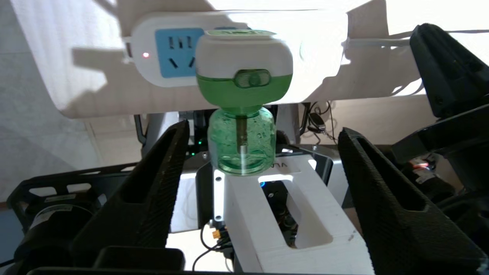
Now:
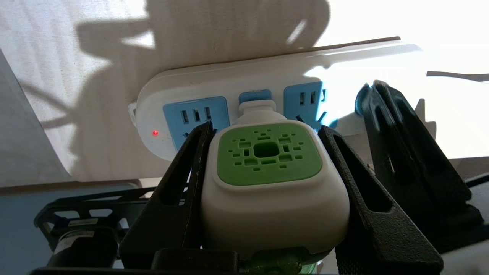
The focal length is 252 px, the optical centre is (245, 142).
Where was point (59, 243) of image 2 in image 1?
[35, 219]
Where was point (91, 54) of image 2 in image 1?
out of view
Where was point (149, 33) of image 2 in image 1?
out of view
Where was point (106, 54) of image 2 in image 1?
out of view
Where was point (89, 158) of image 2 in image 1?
[75, 86]
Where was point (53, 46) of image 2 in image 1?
out of view
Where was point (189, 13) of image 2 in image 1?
out of view
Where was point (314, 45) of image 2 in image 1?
out of view
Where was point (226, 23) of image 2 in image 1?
out of view
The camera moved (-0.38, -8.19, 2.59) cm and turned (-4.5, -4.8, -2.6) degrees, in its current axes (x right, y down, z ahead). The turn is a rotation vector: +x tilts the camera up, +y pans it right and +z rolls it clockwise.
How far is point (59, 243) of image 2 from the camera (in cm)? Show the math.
Same point in image 1: (35, 219)
Lens distortion: small
Corrected for the turn = (35, 219) rotated by (4.5, 4.8, 2.6) degrees = (69, 185)
Parallax in y = 185 - 243 = -58 px
Pixels from centre = 185 - 142 = 43 px
Depth = (focal length * move down - pixels from centre * move ahead) / parallax = (252 * (-8.19) - 43 * 2.59) / (-58) = (-2063.88 - 111.37) / (-58) = -2175.25 / (-58) = 37.5 cm
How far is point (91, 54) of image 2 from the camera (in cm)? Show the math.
Same point in image 1: out of view, so can't triangulate
Estimated depth: about 14.8 cm
